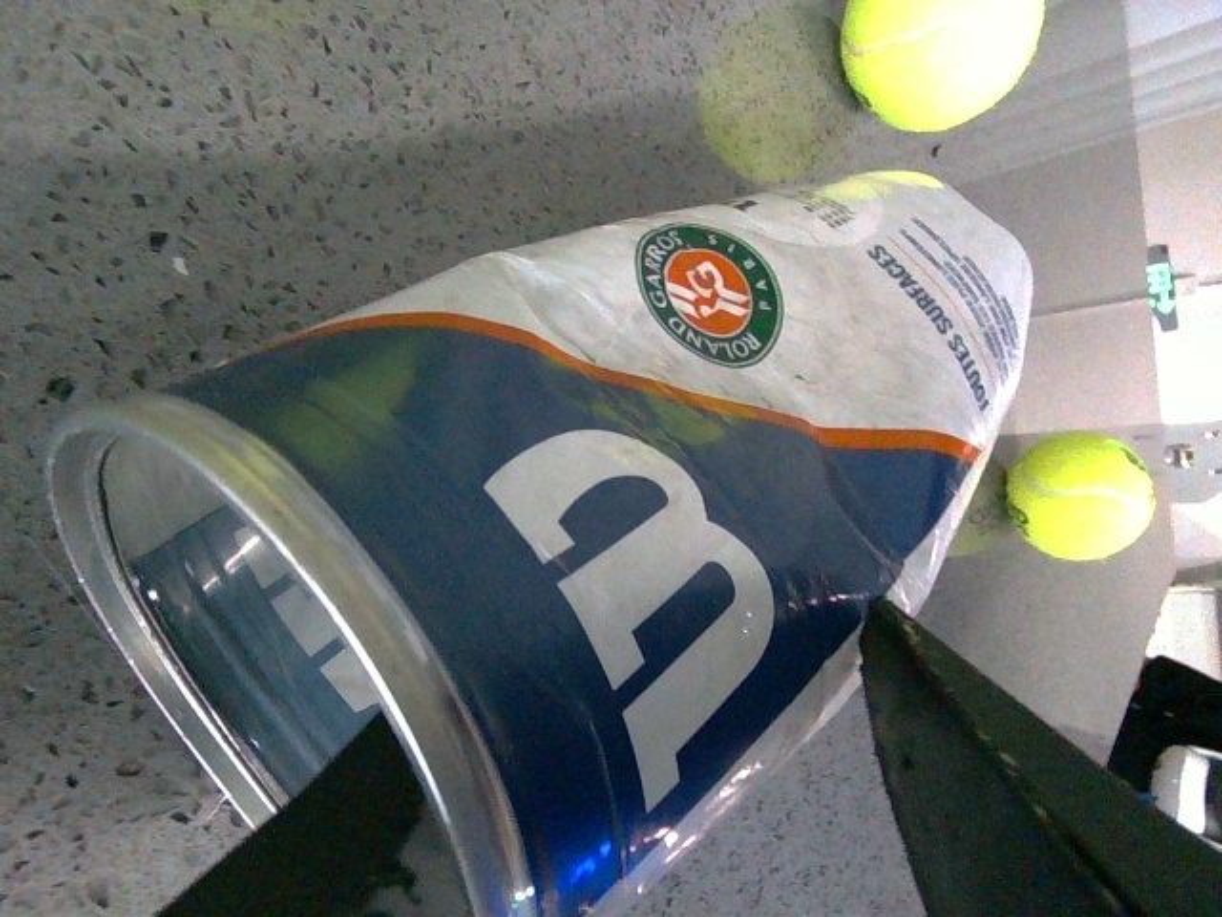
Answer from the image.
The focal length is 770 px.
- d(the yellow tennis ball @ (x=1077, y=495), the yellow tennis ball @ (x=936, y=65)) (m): 0.227
